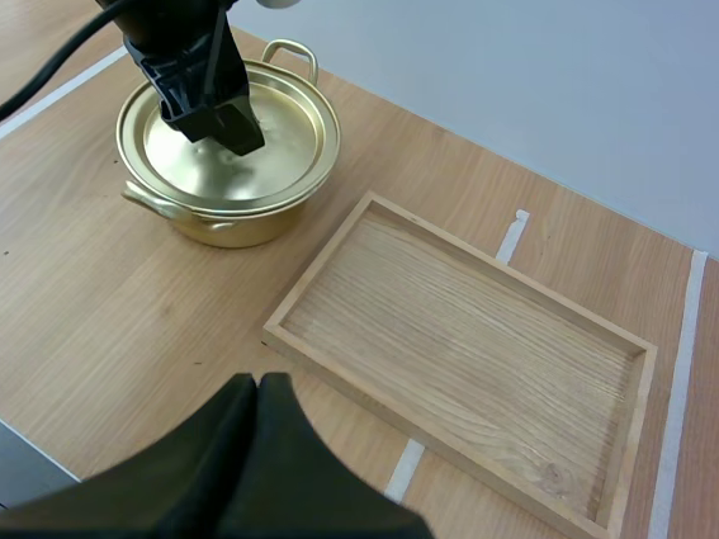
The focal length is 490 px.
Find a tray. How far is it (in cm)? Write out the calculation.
Position in the image: (466, 346)
Opposite edges: (320, 254), (634, 458)
Size in the image = sqrt((634 - 320)^2 + (458 - 254)^2) = 374 px
Real size: about 25.9 cm
Distance from the camera = focal length * real size / size in the image = 490 * 25.9 / 374 = 33.9 cm
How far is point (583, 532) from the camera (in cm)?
30.2
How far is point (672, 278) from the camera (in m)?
0.45
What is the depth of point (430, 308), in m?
0.39
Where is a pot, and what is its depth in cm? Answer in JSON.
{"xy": [226, 230], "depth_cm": 36.9}
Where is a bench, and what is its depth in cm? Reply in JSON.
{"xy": [61, 320], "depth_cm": 35.7}
